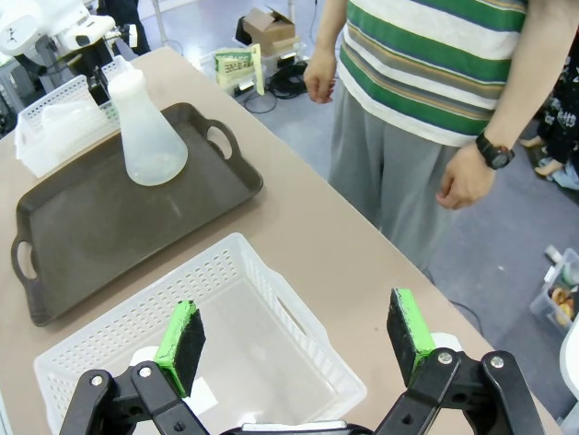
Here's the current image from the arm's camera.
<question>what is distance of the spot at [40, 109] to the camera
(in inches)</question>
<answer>I'd say 23.4 in.</answer>
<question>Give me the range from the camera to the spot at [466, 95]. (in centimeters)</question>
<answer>Looks like 44.3 cm.</answer>
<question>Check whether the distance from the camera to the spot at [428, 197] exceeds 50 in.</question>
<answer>no</answer>
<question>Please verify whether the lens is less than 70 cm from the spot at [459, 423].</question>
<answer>yes</answer>
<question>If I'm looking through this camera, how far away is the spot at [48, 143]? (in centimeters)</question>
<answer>Close to 50.1 cm.</answer>
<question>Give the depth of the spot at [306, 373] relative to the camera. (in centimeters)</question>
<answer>Somewhere near 33.5 cm.</answer>
